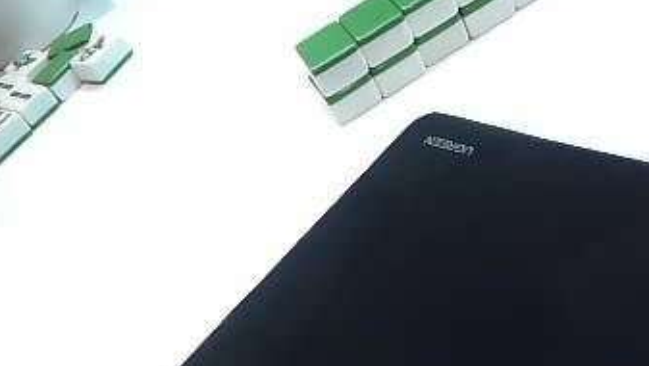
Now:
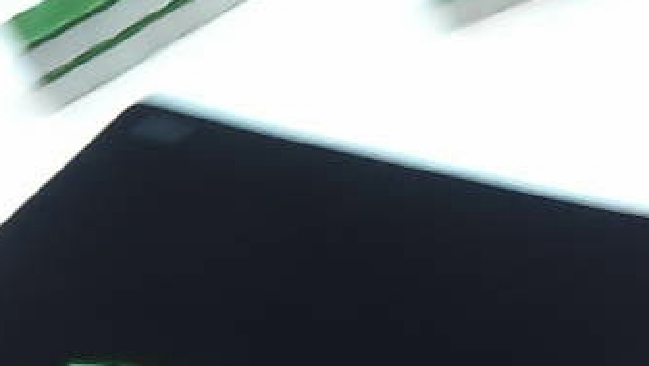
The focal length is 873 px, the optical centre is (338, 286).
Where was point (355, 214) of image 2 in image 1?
out of view
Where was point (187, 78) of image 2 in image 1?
[470, 92]
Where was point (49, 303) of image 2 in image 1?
[351, 320]
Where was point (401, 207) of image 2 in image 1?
out of view
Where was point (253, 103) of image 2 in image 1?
[540, 118]
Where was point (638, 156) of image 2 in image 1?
out of view
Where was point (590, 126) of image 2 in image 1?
out of view
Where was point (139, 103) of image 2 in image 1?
[424, 120]
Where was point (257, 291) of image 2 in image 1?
[557, 319]
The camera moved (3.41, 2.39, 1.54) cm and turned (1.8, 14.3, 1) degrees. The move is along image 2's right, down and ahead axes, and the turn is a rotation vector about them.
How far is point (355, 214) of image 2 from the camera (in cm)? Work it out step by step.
In image 1: out of view, so can't triangulate
Estimated depth ≈ 39.8 cm
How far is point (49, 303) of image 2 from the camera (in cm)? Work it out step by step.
In image 1: (351, 320)
Lens distortion: small
With the camera's turn undone = (351, 320) rotated by (-1.8, -14.3, -1) degrees = (130, 351)
Disparity in x = 130 − 49 = 81 px
Pixels from centre = 130 − 338 = -208 px
Depth = (focal length × move right − pixels from centre × move ahead) / disparity = (873 × 3.41 − (-208) × 1.54) / 81 = (2976.93 − (-320.32)) / 81 = 3297.25 / 81 = 40.7 cm
